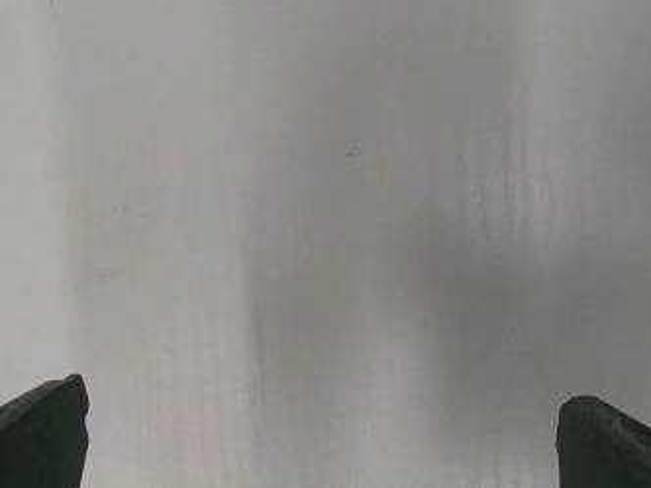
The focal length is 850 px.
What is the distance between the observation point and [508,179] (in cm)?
19.4

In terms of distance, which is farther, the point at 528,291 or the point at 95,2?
the point at 95,2

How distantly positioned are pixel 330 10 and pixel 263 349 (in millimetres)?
84

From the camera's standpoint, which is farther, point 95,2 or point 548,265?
point 95,2

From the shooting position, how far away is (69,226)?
9.08 inches

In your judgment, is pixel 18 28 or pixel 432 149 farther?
pixel 18 28

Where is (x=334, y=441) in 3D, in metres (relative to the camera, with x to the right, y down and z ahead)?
(0.002, 0.050, 0.211)

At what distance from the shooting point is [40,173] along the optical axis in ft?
0.76

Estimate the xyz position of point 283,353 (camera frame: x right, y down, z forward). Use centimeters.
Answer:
(-1.1, 2.8, 21.3)

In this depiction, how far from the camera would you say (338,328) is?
0.21 metres

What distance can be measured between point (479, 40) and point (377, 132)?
0.03 meters

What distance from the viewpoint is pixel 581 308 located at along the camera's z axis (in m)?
0.19

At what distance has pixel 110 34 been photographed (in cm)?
22.4

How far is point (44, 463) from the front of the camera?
0.419 feet

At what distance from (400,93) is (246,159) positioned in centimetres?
4.2

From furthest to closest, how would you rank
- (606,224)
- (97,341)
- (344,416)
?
(97,341) > (344,416) > (606,224)

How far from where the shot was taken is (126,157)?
22.4cm

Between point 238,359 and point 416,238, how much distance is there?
0.06 meters

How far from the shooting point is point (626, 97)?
186 millimetres

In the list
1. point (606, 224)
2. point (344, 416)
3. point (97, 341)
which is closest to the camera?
point (606, 224)

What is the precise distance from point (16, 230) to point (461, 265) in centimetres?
12.3

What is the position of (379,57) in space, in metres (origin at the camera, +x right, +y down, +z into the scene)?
(0.013, -0.043, 0.202)

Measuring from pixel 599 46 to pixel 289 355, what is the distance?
0.335 ft
